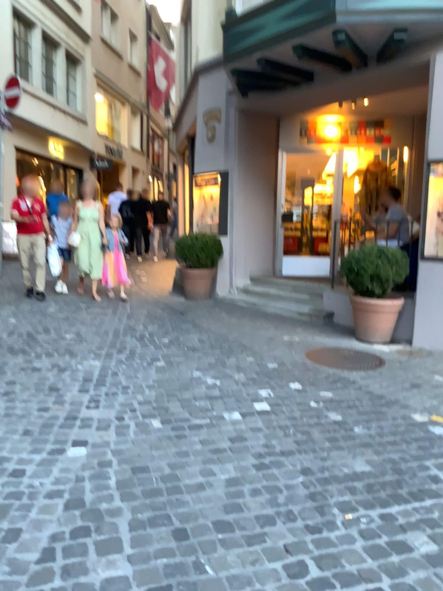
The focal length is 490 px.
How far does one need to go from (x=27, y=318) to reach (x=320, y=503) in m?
3.67

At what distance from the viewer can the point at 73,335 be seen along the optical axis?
4609 mm

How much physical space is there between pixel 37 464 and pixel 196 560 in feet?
3.58

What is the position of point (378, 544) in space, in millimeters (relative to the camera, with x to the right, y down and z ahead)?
(629, 1019, 1945)

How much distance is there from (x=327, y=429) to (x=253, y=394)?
2.20 feet

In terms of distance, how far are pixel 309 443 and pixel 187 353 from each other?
1813 mm

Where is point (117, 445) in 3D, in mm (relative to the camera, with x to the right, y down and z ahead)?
(-566, 860, 2682)

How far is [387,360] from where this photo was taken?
450 cm

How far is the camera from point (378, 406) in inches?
134

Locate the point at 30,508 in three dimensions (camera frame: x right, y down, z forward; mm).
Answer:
(-815, 935, 2086)

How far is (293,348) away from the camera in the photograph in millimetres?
4633

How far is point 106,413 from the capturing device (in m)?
3.12

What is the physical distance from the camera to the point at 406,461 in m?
2.62

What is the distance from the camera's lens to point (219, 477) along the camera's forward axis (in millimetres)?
2389

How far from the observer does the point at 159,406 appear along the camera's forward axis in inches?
129

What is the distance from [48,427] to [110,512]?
1000mm

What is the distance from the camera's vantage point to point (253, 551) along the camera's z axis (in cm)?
183

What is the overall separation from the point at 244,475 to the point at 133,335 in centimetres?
258
